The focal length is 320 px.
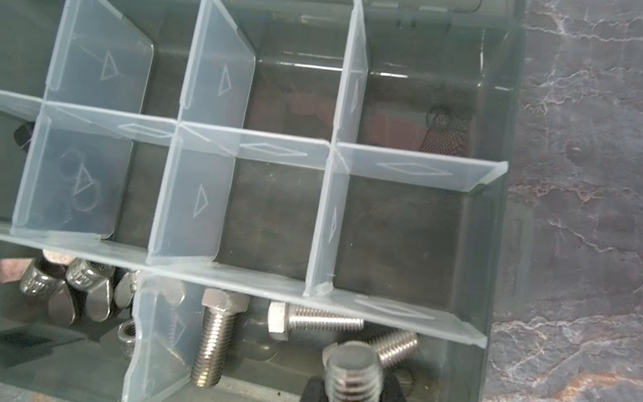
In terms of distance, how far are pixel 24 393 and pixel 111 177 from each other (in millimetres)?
143

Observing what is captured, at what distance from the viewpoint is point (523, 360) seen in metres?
0.157

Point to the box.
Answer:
(492, 238)

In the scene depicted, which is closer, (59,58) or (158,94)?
(59,58)

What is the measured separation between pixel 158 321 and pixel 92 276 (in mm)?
76

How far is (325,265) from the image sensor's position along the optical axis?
6.04 inches

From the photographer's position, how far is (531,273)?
0.162 meters

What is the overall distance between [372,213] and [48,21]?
24.2cm

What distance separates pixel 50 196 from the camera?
18.0 cm

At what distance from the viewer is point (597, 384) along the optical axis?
0.147 metres

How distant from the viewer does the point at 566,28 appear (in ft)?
0.586

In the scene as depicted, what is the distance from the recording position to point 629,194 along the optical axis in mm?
157

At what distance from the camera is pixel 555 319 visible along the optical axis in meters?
0.156

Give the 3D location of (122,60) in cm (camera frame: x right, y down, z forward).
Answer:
(-11.8, -7.9, 21.1)

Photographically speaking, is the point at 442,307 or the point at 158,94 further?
the point at 158,94

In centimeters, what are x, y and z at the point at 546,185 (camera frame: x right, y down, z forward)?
(12.7, -0.8, 16.8)

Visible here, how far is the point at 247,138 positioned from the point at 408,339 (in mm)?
122

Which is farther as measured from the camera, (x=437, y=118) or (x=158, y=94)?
(x=158, y=94)
